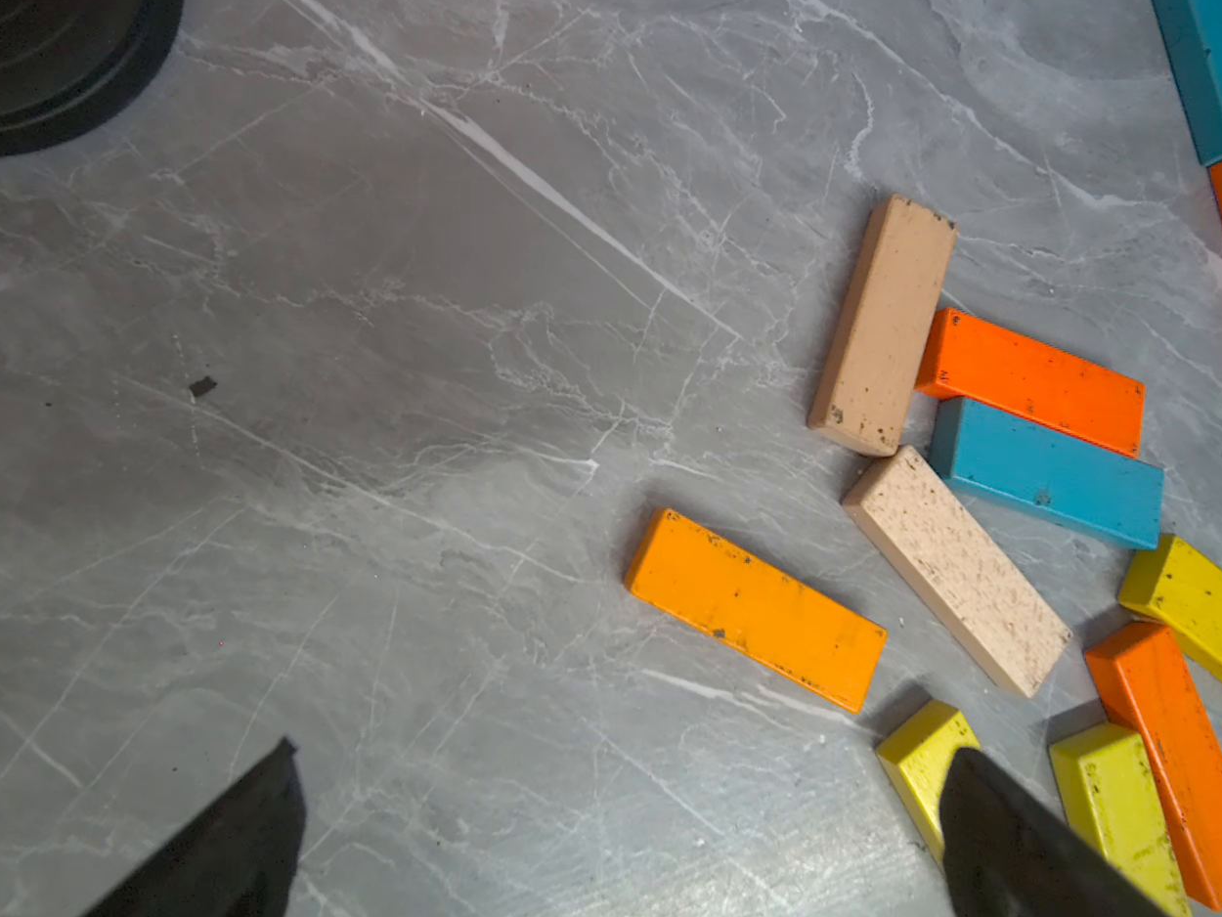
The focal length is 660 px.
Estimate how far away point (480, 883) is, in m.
0.20
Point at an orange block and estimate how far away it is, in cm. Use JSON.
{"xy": [1147, 687], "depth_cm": 23.7}
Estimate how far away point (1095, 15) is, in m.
0.29
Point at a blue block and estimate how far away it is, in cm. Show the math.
Pixel: (996, 456)
Opposite edges: (934, 434), (1161, 511)
Apparent span = sqrt((1161 - 934)**2 + (511 - 434)**2) = 240 px
Real span ~ 9.3 cm
Depth = focal length * real span / apparent span = 660 * 9.3 / 240 = 25.6 cm
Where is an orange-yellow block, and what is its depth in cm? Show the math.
Pixel: (696, 578)
Opposite edges: (641, 546), (874, 672)
Apparent span = sqrt((874 - 641)**2 + (672 - 546)**2) = 265 px
Real span ~ 8.7 cm
Depth = focal length * real span / apparent span = 660 * 8.7 / 265 = 21.7 cm
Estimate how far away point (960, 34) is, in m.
0.28
